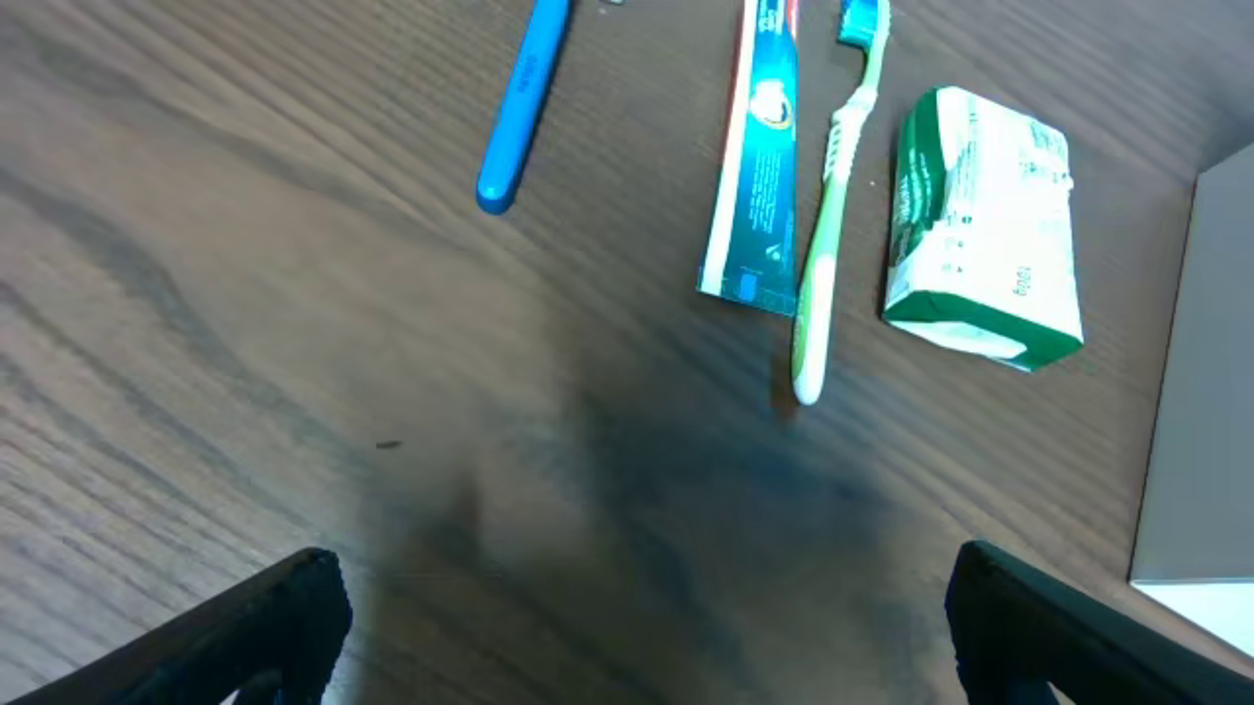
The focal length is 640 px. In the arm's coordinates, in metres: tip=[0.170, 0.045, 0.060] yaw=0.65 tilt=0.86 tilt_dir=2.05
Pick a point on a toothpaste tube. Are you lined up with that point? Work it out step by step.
Toothpaste tube: at (751, 265)
Where the gripper would land if it went straight down: (568, 593)
Gap right in the picture ~ 0.052 m
Gap up in the picture ~ 0.096 m
Picture right, in the arm's axes = (cos(yaw), sin(yaw)) = (cos(0.65), sin(0.65)) = (0.796, 0.605)
Picture up, in the arm's axes = (-sin(yaw), cos(yaw)) = (-0.605, 0.796)
Move = gap right * picture right + gap up * picture up = 0.052 * (0.796, 0.605) + 0.096 * (-0.605, 0.796) = (-0.017, 0.108) m
New position = tip + move = (0.170, 0.045) + (-0.017, 0.108) = (0.153, 0.153) m
Length of the move = sqrt((-0.017)**2 + 0.108**2) = 0.109 m
Lined up (within 0.02 m)? 0.109 >= 0.02, so no
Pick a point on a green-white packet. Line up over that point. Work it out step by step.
Green-white packet: at (982, 261)
Where the gripper would land if it went straight down: (568, 593)
Gap right in the picture ~ 0.114 m
Gap up in the picture ~ 0.093 m
Picture right, in the arm's axes = (cos(yaw), sin(yaw)) = (cos(0.65), sin(0.65)) = (0.796, 0.605)
Picture up, in the arm's axes = (-sin(yaw), cos(yaw)) = (-0.605, 0.796)
Move = gap right * picture right + gap up * picture up = 0.114 * (0.796, 0.605) + 0.093 * (-0.605, 0.796) = (0.034, 0.143) m
New position = tip + move = (0.170, 0.045) + (0.034, 0.143) = (0.204, 0.188) m
Length of the move = sqrt(0.034**2 + 0.143**2) = 0.147 m
Lined up to begin with (within 0.02 m)? 0.147 >= 0.02, so no
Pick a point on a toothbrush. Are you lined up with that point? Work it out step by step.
Toothbrush: at (843, 138)
Where the gripper would land if it went straight down: (568, 593)
Gap right in the picture ~ 0.090 m
Gap up in the picture ~ 0.153 m
Picture right, in the arm's axes = (cos(yaw), sin(yaw)) = (cos(0.65), sin(0.65)) = (0.796, 0.605)
Picture up, in the arm's axes = (-sin(yaw), cos(yaw)) = (-0.605, 0.796)
Move = gap right * picture right + gap up * picture up = 0.090 * (0.796, 0.605) + 0.153 * (-0.605, 0.796) = (-0.021, 0.176) m
New position = tip + move = (0.170, 0.045) + (-0.021, 0.176) = (0.149, 0.221) m
Length of the move = sqrt((-0.021)**2 + 0.176**2) = 0.177 m
Lined up (within 0.02 m)? 0.177 >= 0.02, so no
